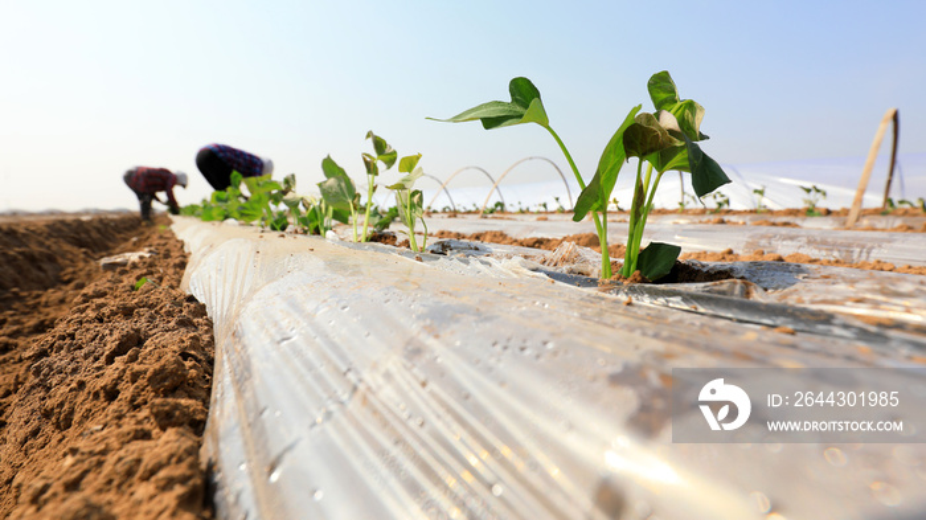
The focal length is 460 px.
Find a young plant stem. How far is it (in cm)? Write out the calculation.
Position in the image: (594, 215)
Edges: (547, 126), (610, 277)
Apparent span = sqrt((610 - 547)**2 + (277 - 126)**2) = 164 px
True span ~ 14.2 cm
Distance from the camera = focal length * true span / apparent span = 460 * 14.2 / 164 = 39.8 cm
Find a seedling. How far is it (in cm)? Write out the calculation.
Position in the image: (626, 143)
Edges: (435, 119), (700, 196)
Apparent span = sqrt((700 - 435)**2 + (196 - 119)**2) = 276 px
True span ~ 21.2 cm
Distance from the camera = focal length * true span / apparent span = 460 * 21.2 / 276 = 35.3 cm
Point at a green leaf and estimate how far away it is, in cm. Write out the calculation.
Position in the image: (507, 111)
Edges: (427, 118), (540, 101)
Apparent span = sqrt((540 - 427)**2 + (118 - 101)**2) = 114 px
True span ~ 8.9 cm
Distance from the camera = focal length * true span / apparent span = 460 * 8.9 / 114 = 35.9 cm
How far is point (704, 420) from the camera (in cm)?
17.7
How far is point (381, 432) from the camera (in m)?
0.206
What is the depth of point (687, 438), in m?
0.174
